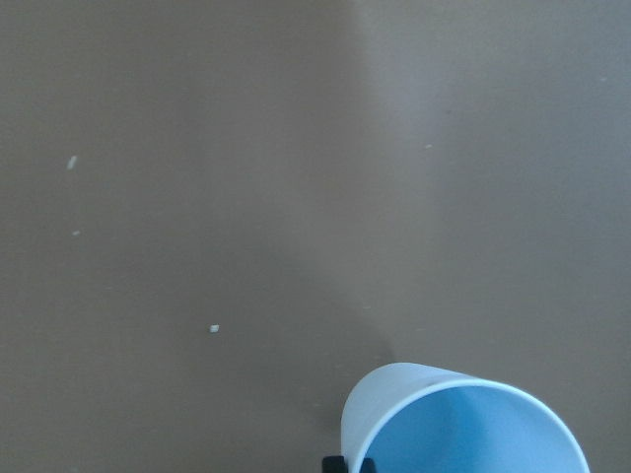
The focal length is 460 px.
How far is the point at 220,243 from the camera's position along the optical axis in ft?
0.838

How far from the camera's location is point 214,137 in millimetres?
260

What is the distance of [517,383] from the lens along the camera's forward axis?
0.276 meters

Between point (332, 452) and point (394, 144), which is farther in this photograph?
point (394, 144)

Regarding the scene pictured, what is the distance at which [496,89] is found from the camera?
292 mm

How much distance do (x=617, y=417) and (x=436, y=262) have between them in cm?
15.1

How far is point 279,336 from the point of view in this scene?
0.839 ft

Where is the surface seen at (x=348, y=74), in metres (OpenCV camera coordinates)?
(0.020, -0.099, 0.276)

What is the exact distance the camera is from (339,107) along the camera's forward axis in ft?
0.898

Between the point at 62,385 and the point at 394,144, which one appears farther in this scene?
the point at 394,144

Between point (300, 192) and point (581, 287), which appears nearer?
point (300, 192)

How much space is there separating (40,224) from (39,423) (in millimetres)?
103

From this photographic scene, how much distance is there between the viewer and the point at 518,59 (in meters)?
0.296

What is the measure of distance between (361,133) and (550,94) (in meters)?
0.131

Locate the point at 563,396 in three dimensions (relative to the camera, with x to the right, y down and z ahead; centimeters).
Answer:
(15.1, 9.6, 27.9)

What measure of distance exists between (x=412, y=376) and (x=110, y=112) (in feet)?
0.697

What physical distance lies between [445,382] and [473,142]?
158 millimetres

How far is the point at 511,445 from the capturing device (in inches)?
8.18

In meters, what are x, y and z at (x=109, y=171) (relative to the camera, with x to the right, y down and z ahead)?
(-0.112, -0.037, 0.250)

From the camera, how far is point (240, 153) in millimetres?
262

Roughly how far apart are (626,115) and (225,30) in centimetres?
26.7
